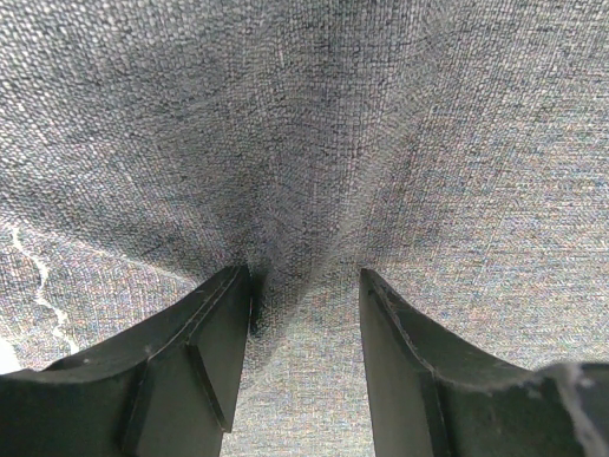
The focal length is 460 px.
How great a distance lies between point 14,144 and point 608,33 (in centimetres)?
15.1

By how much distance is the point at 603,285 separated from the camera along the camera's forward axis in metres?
0.17

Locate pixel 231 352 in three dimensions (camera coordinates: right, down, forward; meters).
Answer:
(-0.019, 0.032, 0.119)

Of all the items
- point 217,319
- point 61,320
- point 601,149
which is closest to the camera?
point 217,319

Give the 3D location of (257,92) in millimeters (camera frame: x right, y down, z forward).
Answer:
(-12, -34, 114)

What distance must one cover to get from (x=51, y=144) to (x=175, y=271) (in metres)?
0.05

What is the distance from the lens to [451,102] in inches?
4.78

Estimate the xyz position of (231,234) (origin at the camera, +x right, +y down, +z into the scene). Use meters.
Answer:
(-0.022, 0.002, 0.143)

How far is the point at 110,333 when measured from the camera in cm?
16.8

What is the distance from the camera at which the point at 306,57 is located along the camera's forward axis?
108 mm

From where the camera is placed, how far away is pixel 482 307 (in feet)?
0.57

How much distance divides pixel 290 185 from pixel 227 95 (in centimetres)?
3.0

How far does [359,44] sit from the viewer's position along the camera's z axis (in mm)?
104

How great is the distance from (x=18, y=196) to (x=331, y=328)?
11.2 cm

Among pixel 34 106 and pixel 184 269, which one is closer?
pixel 34 106

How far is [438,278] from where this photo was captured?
0.535ft

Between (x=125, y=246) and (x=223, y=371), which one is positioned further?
(x=125, y=246)

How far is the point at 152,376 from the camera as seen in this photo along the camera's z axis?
0.07 meters

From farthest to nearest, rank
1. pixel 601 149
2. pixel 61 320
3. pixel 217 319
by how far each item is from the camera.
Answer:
pixel 61 320 > pixel 601 149 > pixel 217 319

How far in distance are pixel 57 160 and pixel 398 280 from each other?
112 mm

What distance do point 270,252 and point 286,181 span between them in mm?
27

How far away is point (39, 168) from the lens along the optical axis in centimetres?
12.1

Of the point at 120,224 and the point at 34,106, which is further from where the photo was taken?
the point at 120,224
